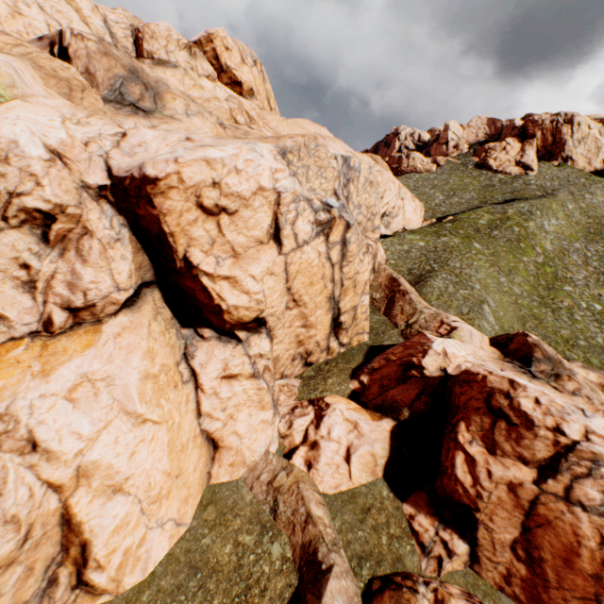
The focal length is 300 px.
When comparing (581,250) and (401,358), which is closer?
(401,358)

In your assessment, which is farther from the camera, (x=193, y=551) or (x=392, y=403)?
(x=392, y=403)

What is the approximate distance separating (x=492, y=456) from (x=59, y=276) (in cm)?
2128

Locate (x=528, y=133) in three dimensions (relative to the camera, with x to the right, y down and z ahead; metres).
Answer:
(53.27, -39.53, 70.88)

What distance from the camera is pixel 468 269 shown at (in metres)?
34.1

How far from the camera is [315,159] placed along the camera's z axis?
18.9 metres

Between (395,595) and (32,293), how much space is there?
62.5 ft

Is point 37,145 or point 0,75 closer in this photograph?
point 37,145

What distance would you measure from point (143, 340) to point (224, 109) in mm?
21178

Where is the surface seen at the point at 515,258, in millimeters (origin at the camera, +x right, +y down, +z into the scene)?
(27826, -5713, 39312)

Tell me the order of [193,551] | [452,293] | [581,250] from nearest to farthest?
[193,551] → [452,293] → [581,250]

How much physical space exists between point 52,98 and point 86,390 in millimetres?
17131

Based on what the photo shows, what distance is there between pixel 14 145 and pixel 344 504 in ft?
70.9

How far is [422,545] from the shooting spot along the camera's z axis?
13594mm

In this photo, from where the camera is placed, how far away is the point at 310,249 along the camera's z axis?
17.8 metres

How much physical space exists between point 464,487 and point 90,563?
15465mm

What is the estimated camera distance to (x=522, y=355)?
952 inches

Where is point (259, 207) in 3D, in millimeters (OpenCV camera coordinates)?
(-2237, -4942, 15734)

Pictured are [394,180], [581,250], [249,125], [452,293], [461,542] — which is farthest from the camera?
[581,250]

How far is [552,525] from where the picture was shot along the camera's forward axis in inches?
480

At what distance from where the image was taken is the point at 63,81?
18.3 metres

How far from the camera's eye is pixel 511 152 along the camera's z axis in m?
70.9

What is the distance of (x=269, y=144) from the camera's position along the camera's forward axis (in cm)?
1848
